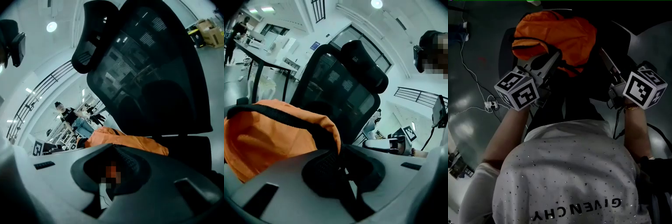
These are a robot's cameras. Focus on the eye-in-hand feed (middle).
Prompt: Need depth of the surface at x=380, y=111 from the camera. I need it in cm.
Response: 284.7 cm

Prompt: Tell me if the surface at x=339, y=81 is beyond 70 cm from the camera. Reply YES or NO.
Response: NO

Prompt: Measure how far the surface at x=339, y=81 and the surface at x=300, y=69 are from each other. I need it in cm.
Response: 348.8 cm

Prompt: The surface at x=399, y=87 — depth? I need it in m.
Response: 3.048 m

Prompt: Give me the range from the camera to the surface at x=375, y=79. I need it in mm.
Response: 343 mm

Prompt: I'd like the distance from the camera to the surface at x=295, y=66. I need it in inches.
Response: 99.7 in

